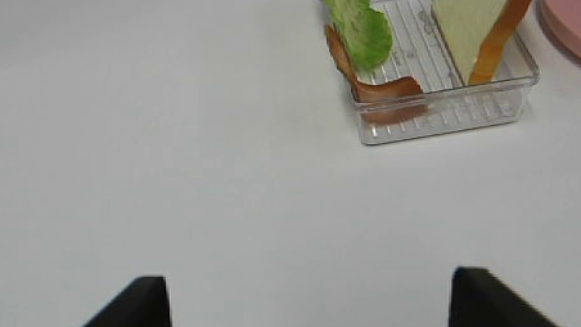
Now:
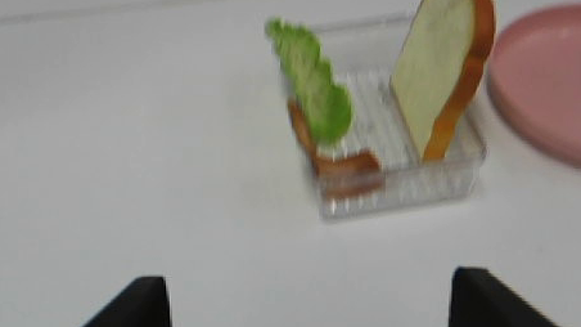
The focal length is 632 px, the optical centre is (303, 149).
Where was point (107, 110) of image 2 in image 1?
[140, 42]
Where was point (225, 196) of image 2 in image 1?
[262, 126]
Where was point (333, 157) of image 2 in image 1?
[373, 83]
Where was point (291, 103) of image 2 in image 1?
[328, 30]
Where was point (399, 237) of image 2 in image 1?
[443, 164]
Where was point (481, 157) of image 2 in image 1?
[531, 81]
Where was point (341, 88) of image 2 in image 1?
[380, 13]
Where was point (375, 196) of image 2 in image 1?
[418, 121]
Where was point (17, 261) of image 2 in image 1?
[56, 191]
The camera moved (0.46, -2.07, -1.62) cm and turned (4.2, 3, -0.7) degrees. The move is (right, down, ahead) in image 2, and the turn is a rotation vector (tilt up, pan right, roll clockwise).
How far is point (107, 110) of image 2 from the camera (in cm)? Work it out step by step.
In image 1: (140, 42)
Lens distortion: small
With the camera's turn undone = (140, 42) rotated by (-4.2, -3, 0.7) degrees = (107, 86)
Disparity in y = 86 − 110 = -24 px
Pixels from centre = 86 − 149 = -63 px
Depth = (focal length × move down − pixels from centre × move ahead) / disparity = (632 × (-2.07) − (-63) × (-1.62)) / (-24) = (-1308.24 − 102.06) / (-24) = -1410.3 / (-24) = 58.8 cm
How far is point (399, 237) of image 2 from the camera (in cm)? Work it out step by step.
In image 1: (443, 164)
Lens distortion: small
With the camera's turn undone = (443, 164) rotated by (-4.2, -3, 0.7) degrees = (409, 212)
Disparity in y = 212 − 237 = -25 px
Pixels from centre = 212 − 149 = 63 px
Depth = (focal length × move down − pixels from centre × move ahead) / disparity = (632 × (-2.07) − 63 × (-1.62)) / (-25) = (-1308.24 − (-102.06)) / (-25) = -1206.18 / (-25) = 48.2 cm
